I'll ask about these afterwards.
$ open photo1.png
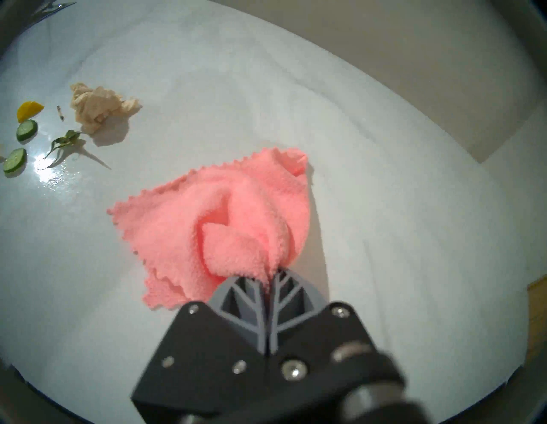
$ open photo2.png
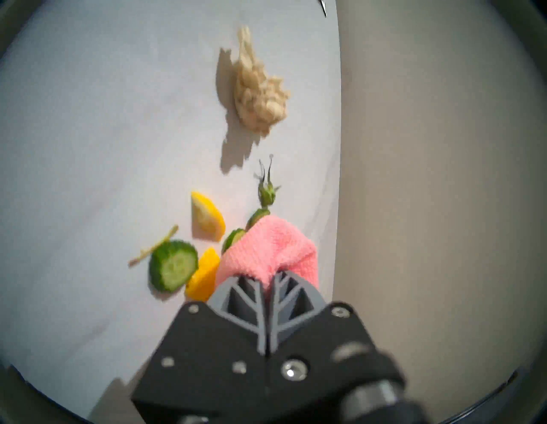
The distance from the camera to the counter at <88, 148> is 6.4 cm.
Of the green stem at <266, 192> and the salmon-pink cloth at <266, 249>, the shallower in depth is the salmon-pink cloth.
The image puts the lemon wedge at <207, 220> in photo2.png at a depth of 12.0 cm.
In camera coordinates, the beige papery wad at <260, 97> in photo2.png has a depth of 13.1 cm.
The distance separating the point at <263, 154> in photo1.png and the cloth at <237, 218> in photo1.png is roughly 9.5 cm.
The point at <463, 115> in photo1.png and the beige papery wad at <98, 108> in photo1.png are 104.9 cm apart.
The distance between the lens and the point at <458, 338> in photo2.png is 69.2 cm.
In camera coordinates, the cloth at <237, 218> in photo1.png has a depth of 12.8 cm.
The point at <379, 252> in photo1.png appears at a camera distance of 21.7 cm.
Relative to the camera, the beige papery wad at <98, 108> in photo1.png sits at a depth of 17.1 cm.
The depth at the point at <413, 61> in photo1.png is 59.9 cm.
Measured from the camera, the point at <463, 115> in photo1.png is 64.0 cm away.
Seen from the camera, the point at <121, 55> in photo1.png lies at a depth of 26.2 cm.
